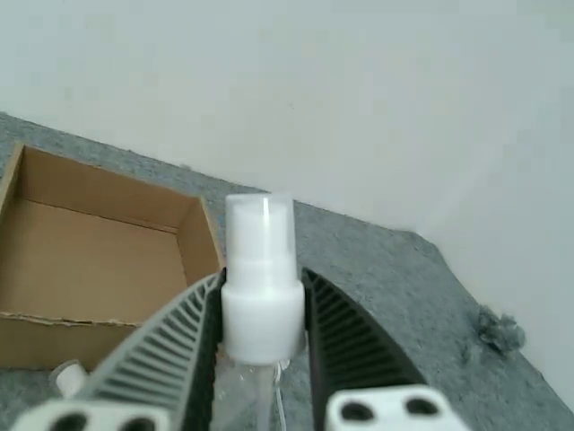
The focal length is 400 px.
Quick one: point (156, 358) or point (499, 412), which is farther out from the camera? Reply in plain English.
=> I think point (499, 412).
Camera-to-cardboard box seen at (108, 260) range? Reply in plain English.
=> Depth: 0.335 m.
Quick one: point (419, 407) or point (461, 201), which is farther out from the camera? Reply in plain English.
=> The farther one is point (461, 201).
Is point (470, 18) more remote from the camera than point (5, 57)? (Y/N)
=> Y.
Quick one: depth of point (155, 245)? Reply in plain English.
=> It's about 0.377 m away.
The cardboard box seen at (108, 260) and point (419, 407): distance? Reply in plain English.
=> Close to 0.309 m.
